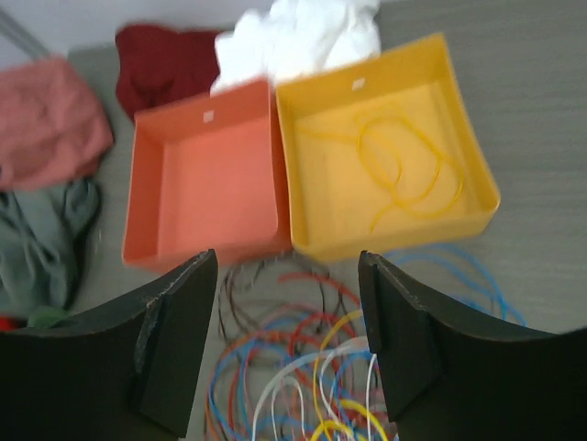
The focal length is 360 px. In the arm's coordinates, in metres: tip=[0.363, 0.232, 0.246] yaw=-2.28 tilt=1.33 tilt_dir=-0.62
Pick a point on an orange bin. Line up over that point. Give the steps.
Orange bin: pixel (208, 184)
Going straight down, the gripper lands at: (367, 334)
Error right in the picture ≈ -0.187 m
Error up in the picture ≈ 0.190 m
Picture right, in the arm's axes = (cos(yaw), sin(yaw)) = (cos(-2.28), sin(-2.28)) = (-0.651, -0.759)
Picture up, in the arm's axes = (-sin(yaw), cos(yaw)) = (0.759, -0.651)
Move = error right · picture right + error up · picture up = -0.187 · (-0.651, -0.759) + 0.190 · (0.759, -0.651) = (0.266, 0.018) m
Goal = tip + move = (0.363, 0.232) + (0.266, 0.018) = (0.629, 0.250) m
Distance to move = √(0.266² + 0.018²) = 0.267 m
Lined up before the move (within 0.02 m)? 0.267 ≥ 0.02, so no
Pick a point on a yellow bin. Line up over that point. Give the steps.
Yellow bin: pixel (388, 170)
Going straight down, the gripper lands at: (367, 334)
Error right in the picture ≈ 0.036 m
Error up in the picture ≈ 0.171 m
Picture right, in the arm's axes = (cos(yaw), sin(yaw)) = (cos(-2.28), sin(-2.28)) = (-0.651, -0.759)
Picture up, in the arm's axes = (-sin(yaw), cos(yaw)) = (0.759, -0.651)
Move = error right · picture right + error up · picture up = 0.036 · (-0.651, -0.759) + 0.171 · (0.759, -0.651) = (0.106, -0.139) m
Goal = tip + move = (0.363, 0.232) + (0.106, -0.139) = (0.469, 0.093) m
Distance to move = √(0.106² + (-0.139)²) = 0.175 m
Lined up before the move (within 0.02 m)? 0.175 ≥ 0.02, so no
